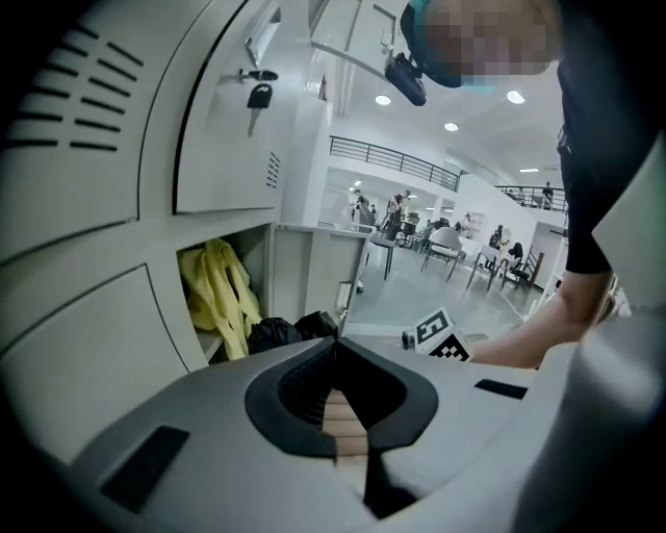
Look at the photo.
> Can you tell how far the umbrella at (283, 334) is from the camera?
About 23.0 centimeters
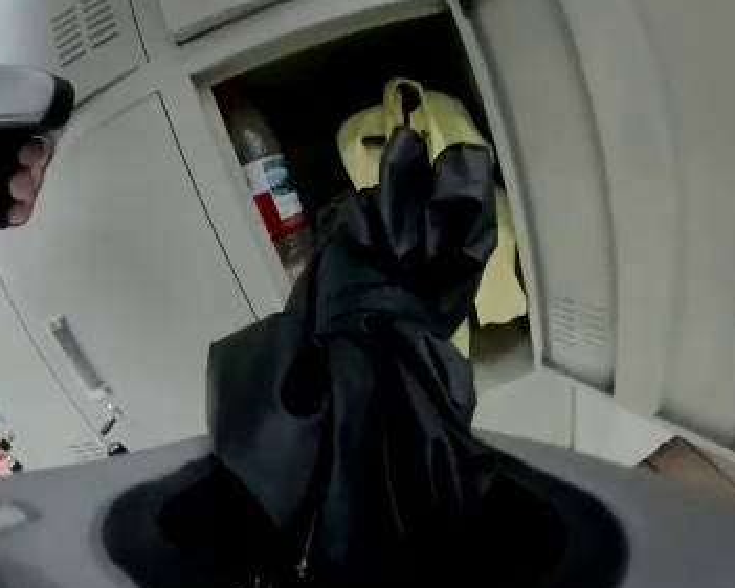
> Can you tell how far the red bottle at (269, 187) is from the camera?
About 32.8 centimeters
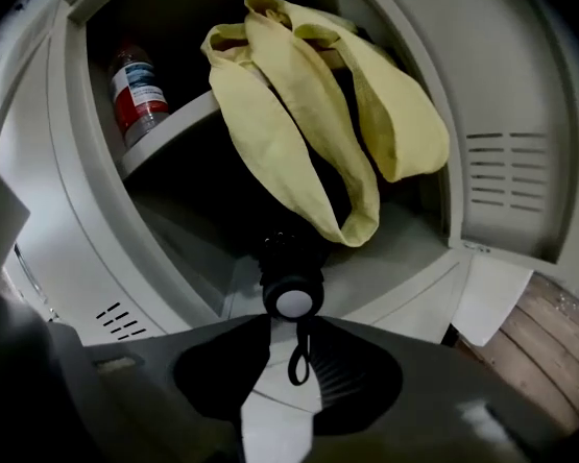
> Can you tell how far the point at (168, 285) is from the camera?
About 9.4 centimeters
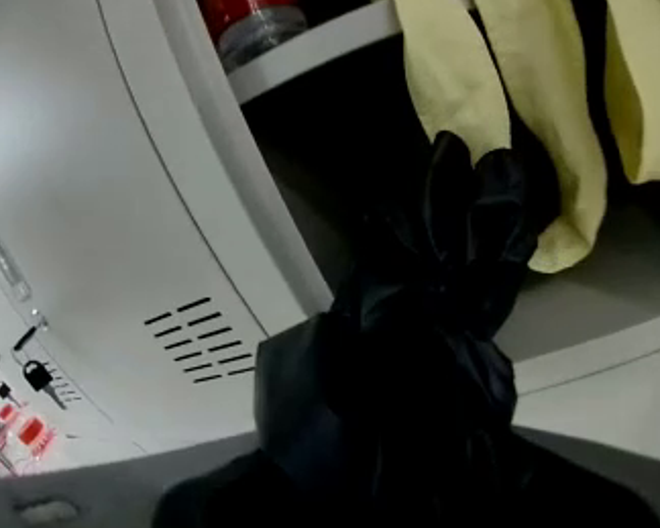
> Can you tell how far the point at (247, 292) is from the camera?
About 16.7 centimeters
